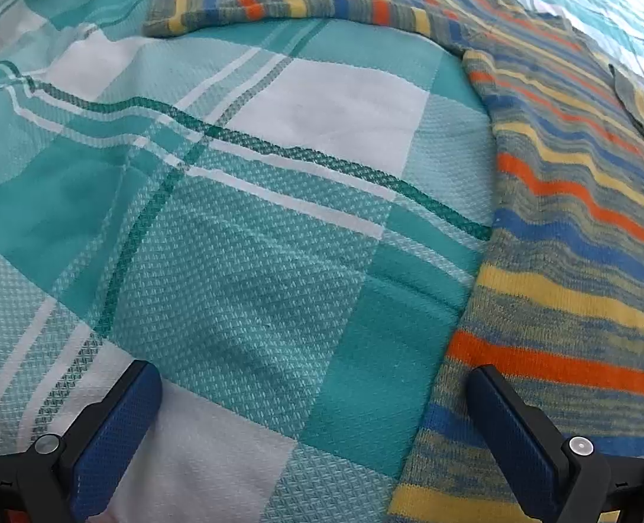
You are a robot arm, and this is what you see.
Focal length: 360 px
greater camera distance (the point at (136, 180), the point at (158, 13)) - the point at (158, 13)
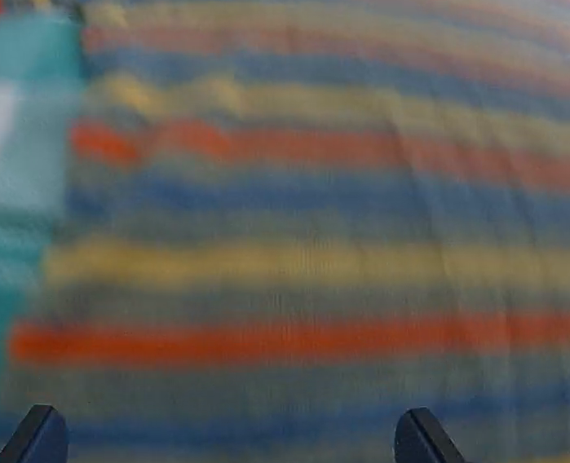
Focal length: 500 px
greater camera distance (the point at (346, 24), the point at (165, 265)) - the point at (346, 24)
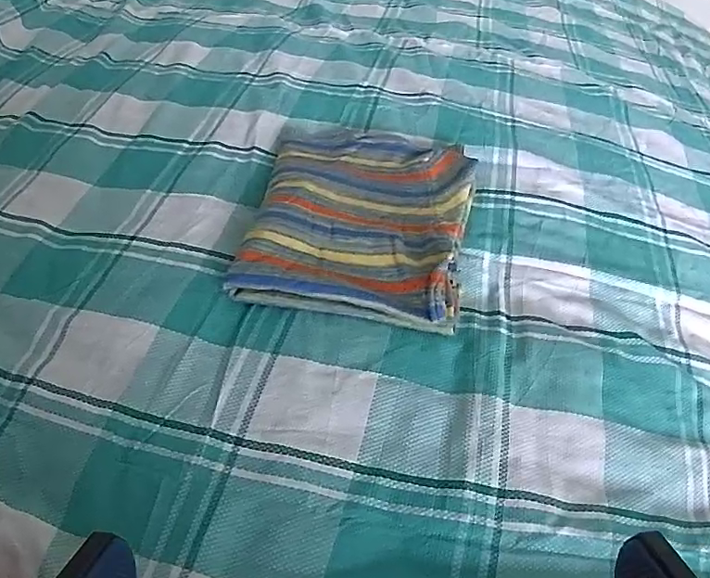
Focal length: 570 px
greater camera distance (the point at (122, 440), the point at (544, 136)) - the point at (544, 136)
